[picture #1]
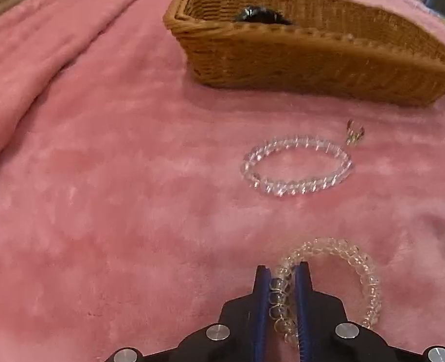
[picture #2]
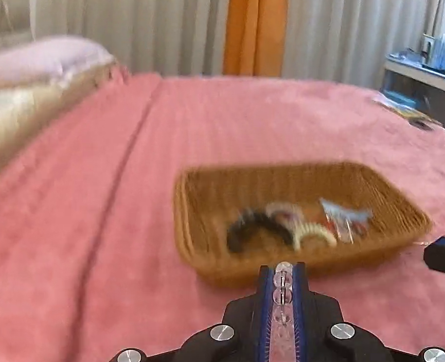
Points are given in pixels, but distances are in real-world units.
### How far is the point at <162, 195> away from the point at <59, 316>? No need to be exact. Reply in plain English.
The segment joining the point at <162, 195> and the point at <59, 316> has a length of 0.25 meters.

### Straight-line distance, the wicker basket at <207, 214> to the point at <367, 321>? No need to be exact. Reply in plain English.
Taking depth into account, the wicker basket at <207, 214> and the point at <367, 321> are 0.24 meters apart.

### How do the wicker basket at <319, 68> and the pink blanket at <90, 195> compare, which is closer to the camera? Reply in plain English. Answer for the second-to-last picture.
From the camera's viewpoint, the closer of the wicker basket at <319, 68> and the pink blanket at <90, 195> is the pink blanket.

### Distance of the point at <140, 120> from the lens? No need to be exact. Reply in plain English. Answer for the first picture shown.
The camera sees the point at <140, 120> at a depth of 0.20 meters.

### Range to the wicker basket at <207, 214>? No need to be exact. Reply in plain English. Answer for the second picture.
Along the camera's viewing axis, the wicker basket at <207, 214> is 0.40 meters out.

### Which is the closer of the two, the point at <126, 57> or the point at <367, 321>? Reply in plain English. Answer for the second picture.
The point at <126, 57> and the point at <367, 321> differ in depth, and the closer of them is the point at <367, 321>.

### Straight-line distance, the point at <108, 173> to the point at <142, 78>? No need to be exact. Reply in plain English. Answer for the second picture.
The point at <142, 78> lies at a distance from the point at <108, 173> of about 0.91 meters.

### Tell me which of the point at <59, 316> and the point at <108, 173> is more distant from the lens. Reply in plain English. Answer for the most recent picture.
Measured from the camera, the farther of the point at <59, 316> and the point at <108, 173> is the point at <108, 173>.

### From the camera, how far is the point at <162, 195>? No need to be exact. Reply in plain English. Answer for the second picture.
The point at <162, 195> sits 0.45 meters from the camera.

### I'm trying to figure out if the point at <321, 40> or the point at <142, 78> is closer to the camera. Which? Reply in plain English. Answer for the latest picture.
When the point at <321, 40> and the point at <142, 78> are compared by distance to the camera, the closer is the point at <142, 78>.

